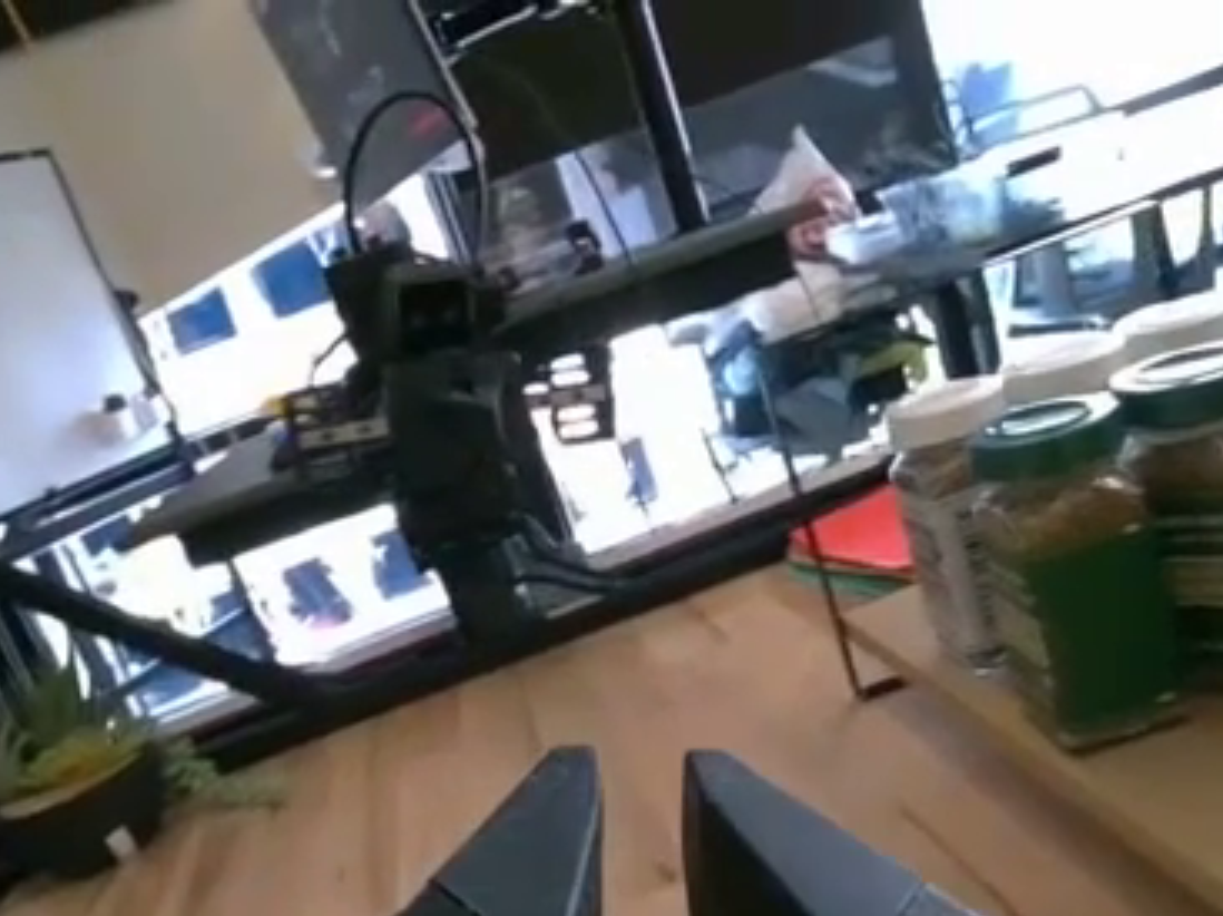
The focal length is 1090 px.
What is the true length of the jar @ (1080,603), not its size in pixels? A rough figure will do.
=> 11 centimetres
